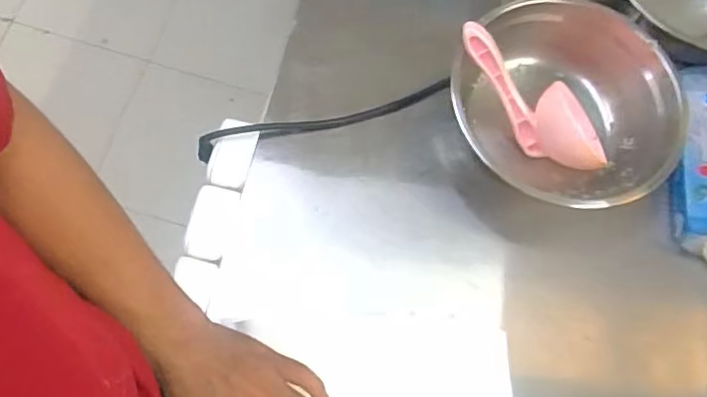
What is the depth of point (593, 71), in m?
0.588
